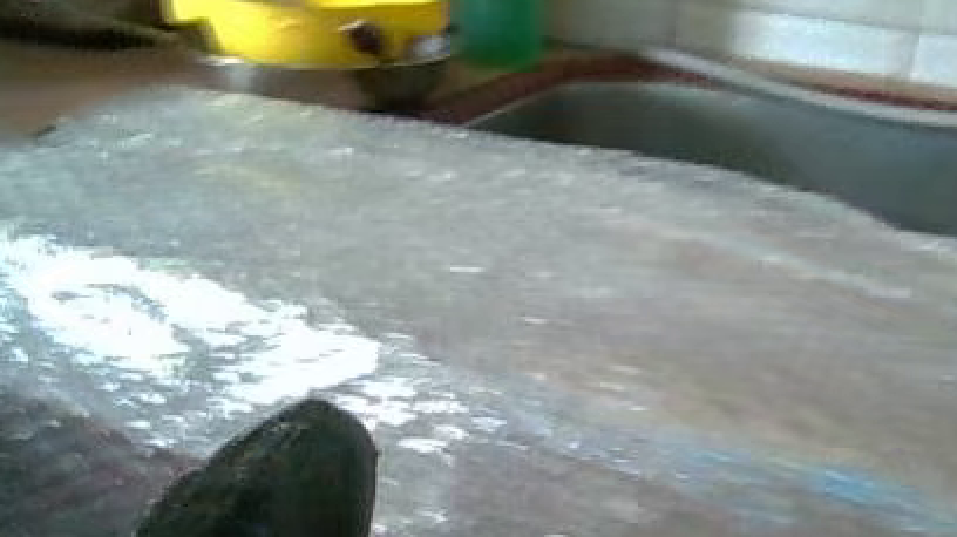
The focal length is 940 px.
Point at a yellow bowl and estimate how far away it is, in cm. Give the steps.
Location: (249, 29)
Endpoints: (170, 22), (446, 22)
Apparent size = 446 − 170 = 276 px
Actual size ≈ 15.5 cm
Depth = focal length × actual size ÷ apparent size = 940 × 15.5 ÷ 276 = 52.8 cm
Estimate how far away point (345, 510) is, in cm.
9.4
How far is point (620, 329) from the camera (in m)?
0.267
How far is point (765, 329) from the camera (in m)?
0.270
